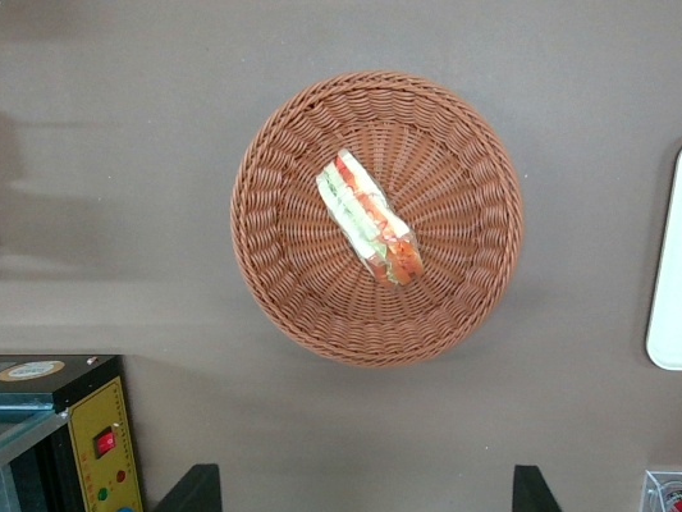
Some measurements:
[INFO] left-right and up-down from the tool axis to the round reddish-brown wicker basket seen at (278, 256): left: 127 millimeters and up: 51 millimeters
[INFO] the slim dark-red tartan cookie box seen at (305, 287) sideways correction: not visible
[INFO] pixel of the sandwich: (365, 218)
